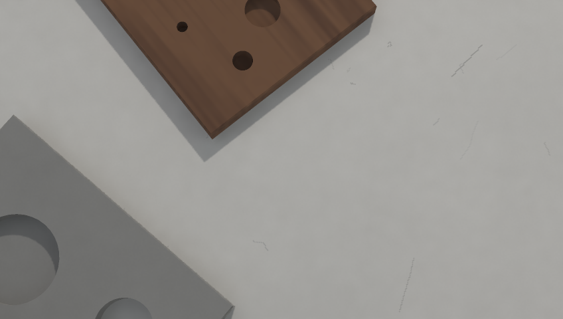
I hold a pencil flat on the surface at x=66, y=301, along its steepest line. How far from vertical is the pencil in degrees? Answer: 90 degrees.
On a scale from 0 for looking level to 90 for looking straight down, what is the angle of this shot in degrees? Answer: 80 degrees.
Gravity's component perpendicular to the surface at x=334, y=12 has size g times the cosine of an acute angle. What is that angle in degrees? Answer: 0 degrees.
